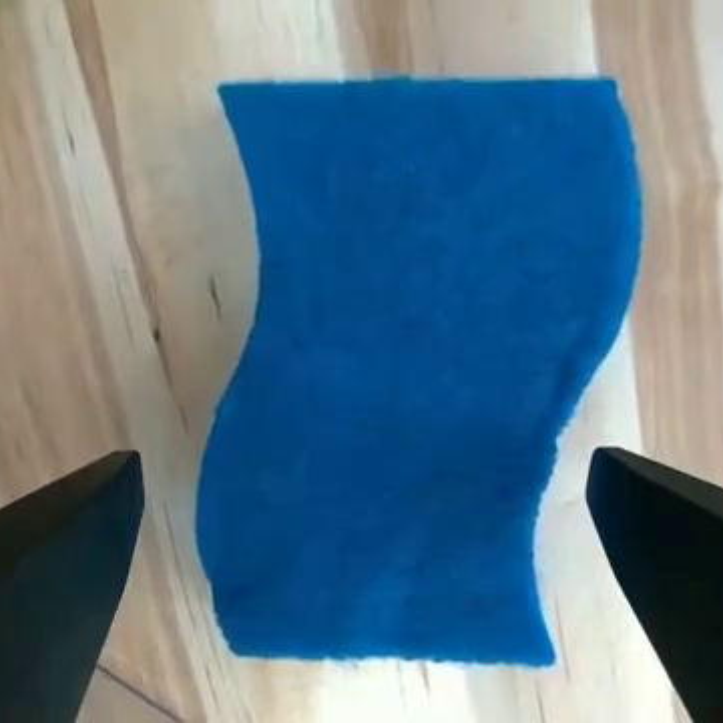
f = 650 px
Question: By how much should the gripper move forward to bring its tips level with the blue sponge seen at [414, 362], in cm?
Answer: 0.8 cm.

